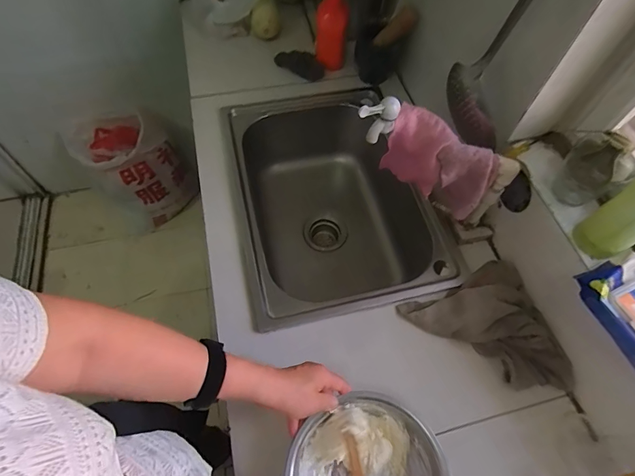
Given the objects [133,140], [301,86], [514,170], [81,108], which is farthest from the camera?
[81,108]

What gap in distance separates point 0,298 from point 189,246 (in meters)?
1.370

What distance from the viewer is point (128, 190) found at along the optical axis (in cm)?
144.3

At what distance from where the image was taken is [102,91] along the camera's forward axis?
1518mm

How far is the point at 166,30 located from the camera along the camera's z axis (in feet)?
4.455

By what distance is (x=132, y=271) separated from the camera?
1.579m

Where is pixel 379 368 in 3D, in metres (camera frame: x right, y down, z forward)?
(0.100, 0.209, 0.590)

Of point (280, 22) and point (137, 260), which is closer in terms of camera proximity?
point (280, 22)

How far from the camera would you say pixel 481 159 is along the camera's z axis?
57.8 cm

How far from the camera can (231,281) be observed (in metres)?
0.672

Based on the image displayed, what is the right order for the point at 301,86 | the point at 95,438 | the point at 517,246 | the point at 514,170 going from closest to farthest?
1. the point at 95,438
2. the point at 514,170
3. the point at 517,246
4. the point at 301,86

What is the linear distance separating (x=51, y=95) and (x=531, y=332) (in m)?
1.755

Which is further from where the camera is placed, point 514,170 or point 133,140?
point 133,140

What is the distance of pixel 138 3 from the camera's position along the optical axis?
1239 millimetres

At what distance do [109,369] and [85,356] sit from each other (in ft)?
0.090

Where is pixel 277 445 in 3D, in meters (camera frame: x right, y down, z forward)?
(-0.062, 0.322, 0.573)

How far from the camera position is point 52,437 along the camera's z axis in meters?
0.217

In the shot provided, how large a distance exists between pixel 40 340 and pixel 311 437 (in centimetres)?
37.7

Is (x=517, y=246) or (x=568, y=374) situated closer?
(x=568, y=374)

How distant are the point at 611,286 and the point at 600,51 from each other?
1.083 ft

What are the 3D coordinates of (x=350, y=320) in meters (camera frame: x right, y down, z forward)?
(0.056, 0.139, 0.627)

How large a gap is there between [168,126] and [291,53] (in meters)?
0.740

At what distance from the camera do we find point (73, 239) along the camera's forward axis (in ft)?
5.262
